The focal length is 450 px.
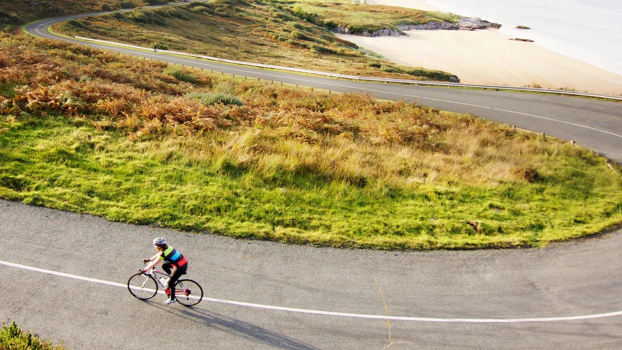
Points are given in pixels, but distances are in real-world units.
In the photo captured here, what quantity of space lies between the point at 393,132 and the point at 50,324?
53.5 ft

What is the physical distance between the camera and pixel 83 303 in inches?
314

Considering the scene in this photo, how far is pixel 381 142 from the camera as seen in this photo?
19654 millimetres

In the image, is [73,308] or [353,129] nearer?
[73,308]

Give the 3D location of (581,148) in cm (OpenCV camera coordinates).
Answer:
(1320, -140, 2372)

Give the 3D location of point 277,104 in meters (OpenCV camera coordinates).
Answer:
(-1.95, -3.91, 24.65)

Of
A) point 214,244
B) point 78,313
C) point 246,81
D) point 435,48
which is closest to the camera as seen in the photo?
point 78,313

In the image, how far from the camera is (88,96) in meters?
17.2

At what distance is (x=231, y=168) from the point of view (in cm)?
1377

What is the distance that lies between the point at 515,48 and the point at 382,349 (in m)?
60.9

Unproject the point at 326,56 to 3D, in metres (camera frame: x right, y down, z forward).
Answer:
(1.69, -14.53, 55.18)

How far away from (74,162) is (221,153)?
4.34 meters

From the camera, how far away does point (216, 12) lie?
7615cm

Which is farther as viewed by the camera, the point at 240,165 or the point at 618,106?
the point at 618,106

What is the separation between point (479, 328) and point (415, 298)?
1255mm

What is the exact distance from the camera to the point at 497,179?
1726 centimetres

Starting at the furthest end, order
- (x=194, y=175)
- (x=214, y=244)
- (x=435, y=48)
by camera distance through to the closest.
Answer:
(x=435, y=48) > (x=194, y=175) > (x=214, y=244)

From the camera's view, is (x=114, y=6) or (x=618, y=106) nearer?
(x=618, y=106)

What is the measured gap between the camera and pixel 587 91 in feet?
129

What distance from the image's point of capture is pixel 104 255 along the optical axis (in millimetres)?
9301

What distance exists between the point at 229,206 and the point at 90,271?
13.0ft

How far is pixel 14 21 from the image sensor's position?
48.1 meters

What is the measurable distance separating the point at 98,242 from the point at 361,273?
5.81 m
